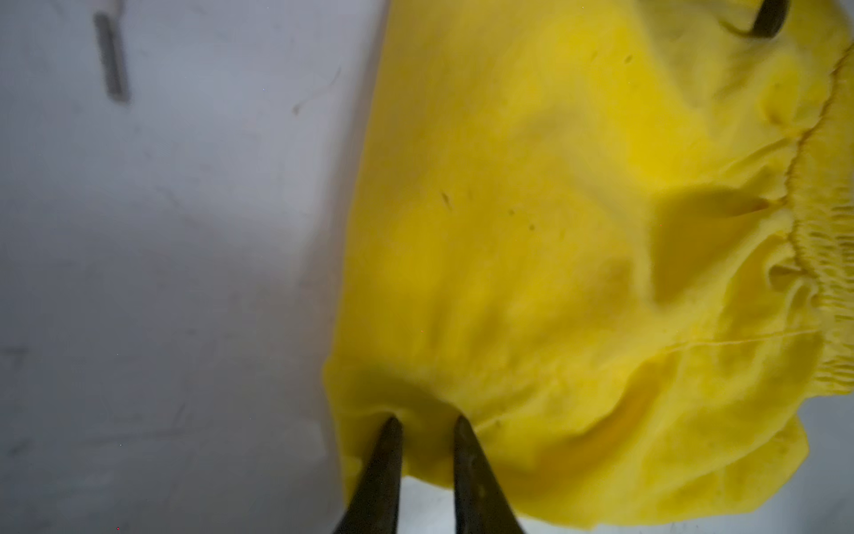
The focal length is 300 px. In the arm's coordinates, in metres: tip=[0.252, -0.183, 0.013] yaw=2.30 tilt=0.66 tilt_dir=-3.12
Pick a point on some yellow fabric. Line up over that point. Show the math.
Yellow fabric: at (600, 258)
Spot straight below the gripper: (420, 431)
Gap right in the picture ≈ 0.066 m
Gap up in the picture ≈ 0.052 m
Picture right, in the arm's axes = (cos(yaw), sin(yaw)) = (cos(2.30), sin(2.30)) = (-0.666, 0.746)
Picture up, in the arm's axes = (-sin(yaw), cos(yaw)) = (-0.746, -0.666)
Move = gap right × picture right + gap up × picture up = 0.066 × (-0.666, 0.746) + 0.052 × (-0.746, -0.666) = (-0.083, 0.015) m
Goal = tip + move = (0.252, -0.183) + (-0.083, 0.015) = (0.169, -0.168) m
Distance to move = √((-0.083)² + 0.015²) = 0.084 m
Lined up already (within 0.02 m)? 0.084 ≥ 0.02, so no
